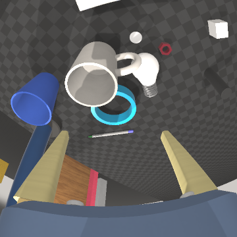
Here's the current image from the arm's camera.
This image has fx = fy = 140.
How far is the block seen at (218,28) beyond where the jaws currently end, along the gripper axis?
0.124 metres
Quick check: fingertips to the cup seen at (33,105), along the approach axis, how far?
0.169 metres
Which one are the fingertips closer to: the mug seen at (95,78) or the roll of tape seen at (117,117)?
The mug
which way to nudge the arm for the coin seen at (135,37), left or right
Right
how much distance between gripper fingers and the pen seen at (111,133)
0.285 metres
